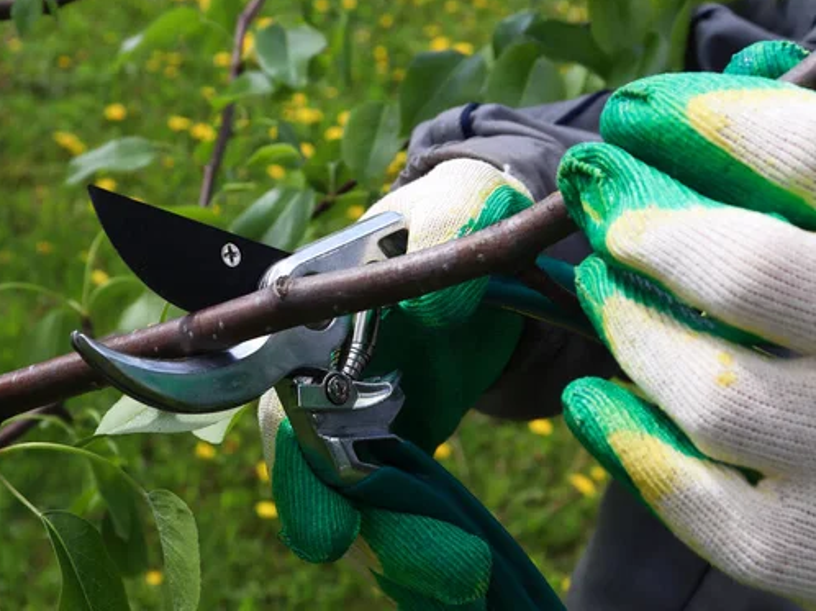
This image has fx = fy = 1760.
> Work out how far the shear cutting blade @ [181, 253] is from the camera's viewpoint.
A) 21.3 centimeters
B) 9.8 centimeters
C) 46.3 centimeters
C)
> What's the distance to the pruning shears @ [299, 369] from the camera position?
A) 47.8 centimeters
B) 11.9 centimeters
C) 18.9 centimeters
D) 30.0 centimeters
A)
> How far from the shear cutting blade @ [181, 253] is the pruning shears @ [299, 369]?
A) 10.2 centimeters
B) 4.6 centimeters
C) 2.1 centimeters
B)
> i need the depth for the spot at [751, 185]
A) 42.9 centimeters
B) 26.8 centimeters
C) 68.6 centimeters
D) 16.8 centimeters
A)
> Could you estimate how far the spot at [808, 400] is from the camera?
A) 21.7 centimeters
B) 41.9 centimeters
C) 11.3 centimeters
B)
